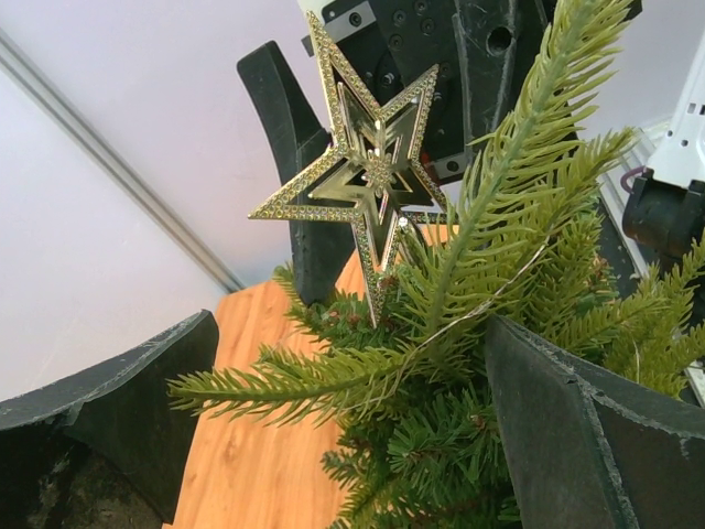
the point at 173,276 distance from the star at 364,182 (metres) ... 0.846
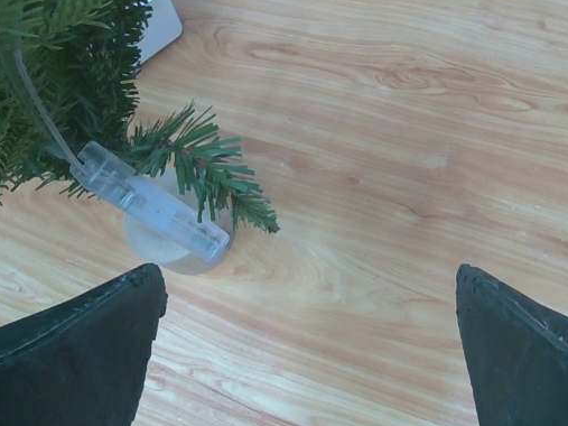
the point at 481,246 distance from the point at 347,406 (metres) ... 0.154
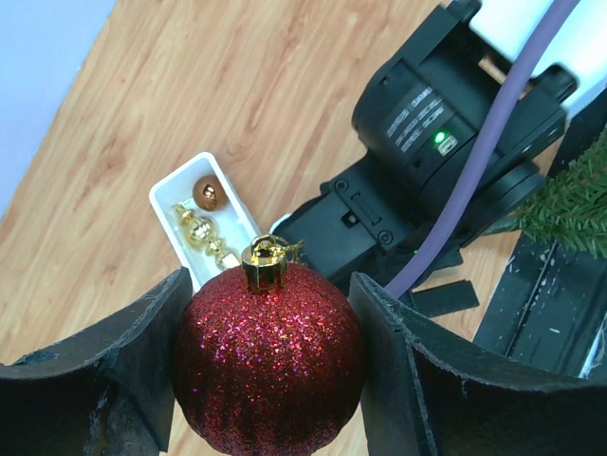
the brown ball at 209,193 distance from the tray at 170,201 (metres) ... 0.058
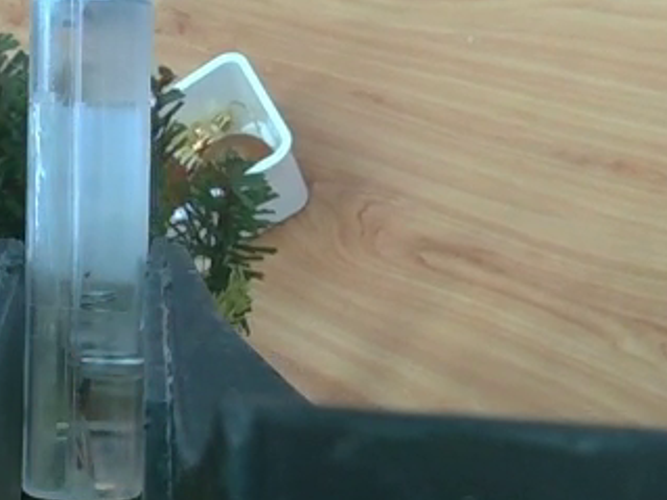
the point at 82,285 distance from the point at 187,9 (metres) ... 0.605
